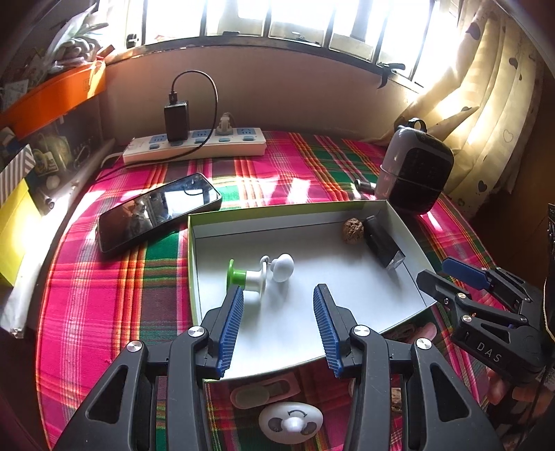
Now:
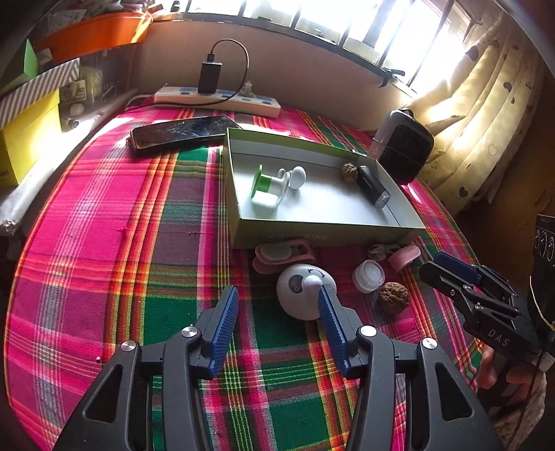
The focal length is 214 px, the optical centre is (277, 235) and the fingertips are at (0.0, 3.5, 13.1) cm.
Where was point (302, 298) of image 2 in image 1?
[283, 435]
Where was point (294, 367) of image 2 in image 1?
out of view
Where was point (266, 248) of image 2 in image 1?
[241, 395]
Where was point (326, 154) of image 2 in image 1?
[322, 212]
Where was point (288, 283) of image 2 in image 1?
[267, 424]
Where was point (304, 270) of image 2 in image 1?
[283, 413]
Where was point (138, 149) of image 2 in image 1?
[104, 252]
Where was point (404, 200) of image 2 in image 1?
[421, 250]
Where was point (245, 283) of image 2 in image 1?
[229, 416]
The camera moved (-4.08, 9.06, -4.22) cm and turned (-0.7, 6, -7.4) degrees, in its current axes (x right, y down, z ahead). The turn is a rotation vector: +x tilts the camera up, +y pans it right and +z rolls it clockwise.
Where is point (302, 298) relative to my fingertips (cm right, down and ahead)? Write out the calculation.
Match in image 1: (283, 435)
Lens distortion: too large to triangulate
Estimated depth: about 14.1 cm
Right of the camera: about 1.7 cm
Down from the camera: about 4.3 cm
Offset = (right, down, depth) - fingertips = (1.7, 4.3, 14.1) - (0.0, 3.5, 13.1) = (1.7, 0.8, 1.0) cm
Would the fingertips close on that exact spot? maybe
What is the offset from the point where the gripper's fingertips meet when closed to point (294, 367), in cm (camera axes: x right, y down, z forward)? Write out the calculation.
Match in image 1: out of view, so can't triangulate
Estimated depth: about 12.3 cm
Right of the camera: about 1.1 cm
Down from the camera: about 8.8 cm
Offset = (right, down, depth) - fingertips = (1.1, 8.8, 12.3) - (0.0, 3.5, 13.1) = (1.1, 5.3, -0.8) cm
Would the fingertips close on that exact spot? no
